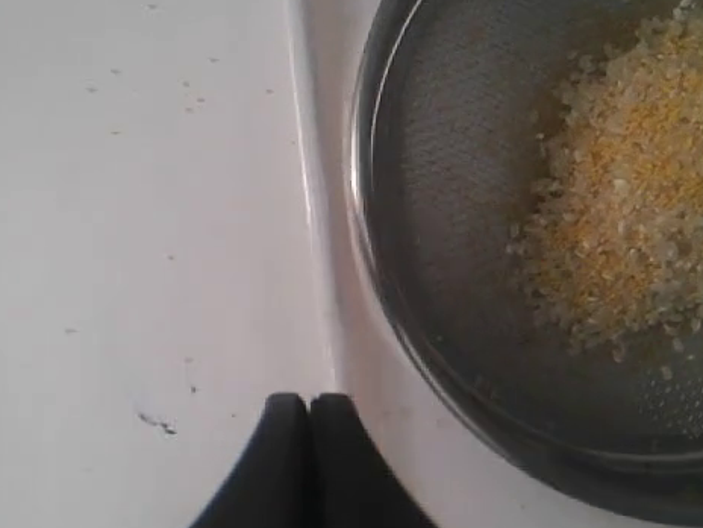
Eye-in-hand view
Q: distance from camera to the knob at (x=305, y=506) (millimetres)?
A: knob not found
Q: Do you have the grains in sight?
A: yep
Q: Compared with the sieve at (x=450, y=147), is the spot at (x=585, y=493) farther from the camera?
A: nope
